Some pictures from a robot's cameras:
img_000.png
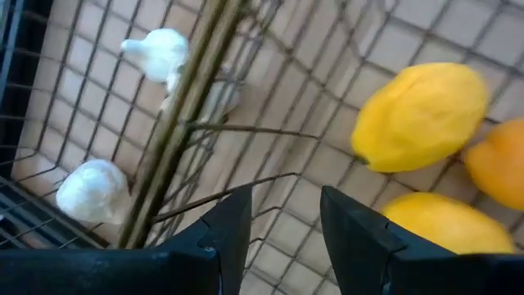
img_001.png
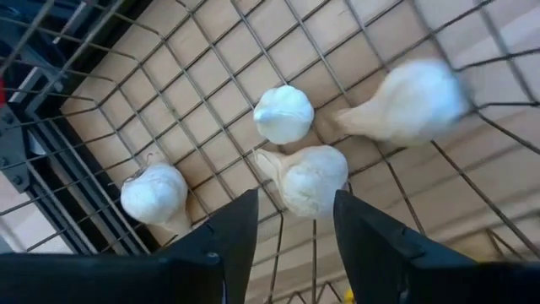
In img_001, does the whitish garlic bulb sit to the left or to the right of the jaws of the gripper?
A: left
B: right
A: left
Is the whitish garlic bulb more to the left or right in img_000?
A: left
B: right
A: left
